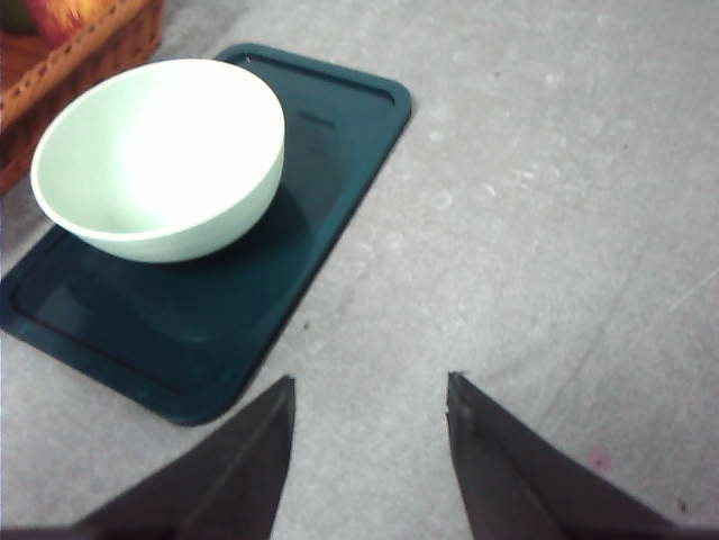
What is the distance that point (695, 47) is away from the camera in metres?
0.387

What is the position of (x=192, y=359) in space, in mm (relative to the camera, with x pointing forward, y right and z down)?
(269, -93, 48)

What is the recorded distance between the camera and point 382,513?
0.230 meters

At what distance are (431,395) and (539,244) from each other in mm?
113

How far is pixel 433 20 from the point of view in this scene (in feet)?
1.378

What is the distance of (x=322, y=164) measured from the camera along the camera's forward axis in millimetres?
338

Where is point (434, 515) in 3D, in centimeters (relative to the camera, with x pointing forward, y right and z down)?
(22.8, 2.9, 11.0)

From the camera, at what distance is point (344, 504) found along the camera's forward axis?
0.764 feet

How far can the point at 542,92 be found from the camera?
0.369 m

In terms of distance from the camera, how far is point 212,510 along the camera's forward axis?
0.073 meters

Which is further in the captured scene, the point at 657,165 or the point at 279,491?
the point at 657,165

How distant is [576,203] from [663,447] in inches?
5.75

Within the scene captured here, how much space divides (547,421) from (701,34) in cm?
34.2

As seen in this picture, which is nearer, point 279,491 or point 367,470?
point 279,491

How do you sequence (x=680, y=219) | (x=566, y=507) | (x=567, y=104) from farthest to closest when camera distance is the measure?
(x=567, y=104) > (x=680, y=219) > (x=566, y=507)

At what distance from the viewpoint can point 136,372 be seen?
0.266m

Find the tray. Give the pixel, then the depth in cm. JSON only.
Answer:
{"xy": [337, 125], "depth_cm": 35.6}

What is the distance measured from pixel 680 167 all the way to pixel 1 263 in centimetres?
42.9
